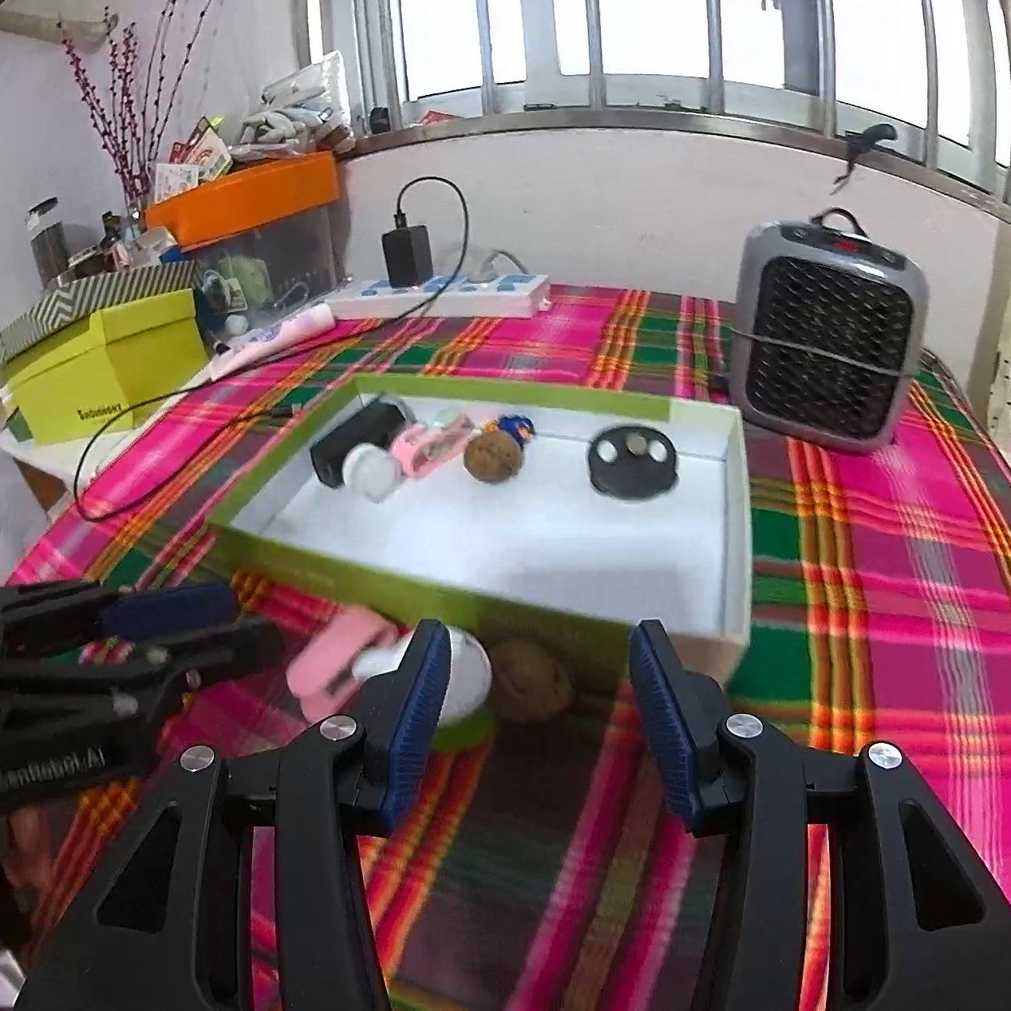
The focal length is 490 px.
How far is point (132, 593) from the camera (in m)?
0.136
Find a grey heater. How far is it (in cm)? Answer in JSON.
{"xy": [828, 317], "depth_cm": 22.0}
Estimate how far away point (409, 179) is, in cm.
54.3
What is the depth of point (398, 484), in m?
0.263
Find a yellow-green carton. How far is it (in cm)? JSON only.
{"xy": [128, 353], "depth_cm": 34.2}
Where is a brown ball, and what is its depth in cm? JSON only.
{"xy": [531, 689], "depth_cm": 14.8}
